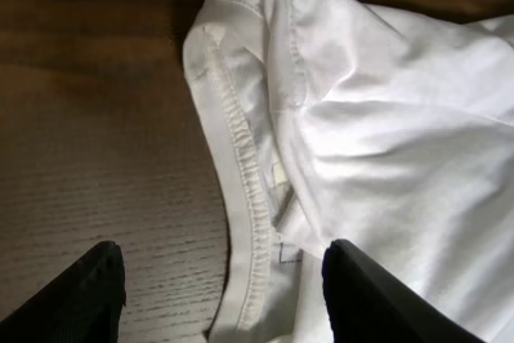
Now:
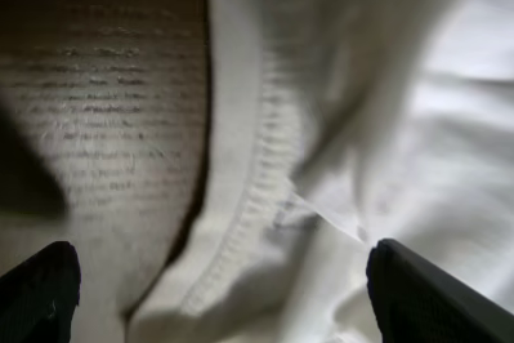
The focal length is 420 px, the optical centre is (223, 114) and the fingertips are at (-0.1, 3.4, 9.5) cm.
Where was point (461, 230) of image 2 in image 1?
[383, 241]
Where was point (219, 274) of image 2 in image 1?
[254, 295]
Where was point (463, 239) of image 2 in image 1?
[386, 246]
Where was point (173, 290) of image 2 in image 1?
[230, 310]
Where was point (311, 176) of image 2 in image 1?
[283, 221]
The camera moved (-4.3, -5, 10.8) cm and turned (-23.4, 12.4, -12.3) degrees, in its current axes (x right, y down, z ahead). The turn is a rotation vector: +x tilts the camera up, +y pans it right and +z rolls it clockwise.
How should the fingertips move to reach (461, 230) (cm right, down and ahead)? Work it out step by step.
Match in image 1: (383, 241)
Lens distortion: small
Without the rotation = (383, 241) rotated by (23.4, -12.4, 12.3) degrees = (270, 83)
Parallax in x = 270 - 461 = -191 px
Pixels from centre = 270 - 223 = 47 px
Depth = (focal length · move right - pixels from centre · move ahead) / parallax = (420 · (-4.3) - 47 · 10.8) / (-191) = (-1806 - 507.6) / (-191) = -2313.6 / (-191) = 12.1 cm
Right of the camera = (x - centre x) · depth / focal length = (461 - 223) · 12.1 / 420 = 6.9 cm
Down from the camera = (y - centre y) · depth / focal length = (230 - 114) · 12.1 / 420 = 3.3 cm
From the fingertips = (right, down, depth) - fingertips = (6.9, 3.3, 12.1) - (-0.1, 3.4, 9.5) = (7.0, -0.1, 2.6) cm
Is that point where the fingertips would close? no
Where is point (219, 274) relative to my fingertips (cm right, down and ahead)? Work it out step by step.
Match in image 1: (254, 295)
Lens distortion: small
Without the rotation = (254, 295) rotated by (23.4, -12.4, 12.3) degrees = (144, 108)
Parallax in y = 108 - 274 = -166 px
Pixels from centre = 108 - 114 = -6 px
Depth = (focal length · move down - pixels from centre · move ahead) / parallax = (420 · (-5) - (-6) · 10.8) / (-166) = (-2100 - (-64.8)) / (-166) = -2035.2 / (-166) = 12.3 cm
Right of the camera = (x - centre x) · depth / focal length = (219 - 223) · 12.3 / 420 = -0.1 cm
Down from the camera = (y - centre y) · depth / focal length = (274 - 114) · 12.3 / 420 = 4.7 cm
From the fingertips = (right, down, depth) - fingertips = (-0.1, 4.7, 12.3) - (-0.1, 3.4, 9.5) = (0.0, 1.3, 2.8) cm
Is that point where the fingertips would close? no
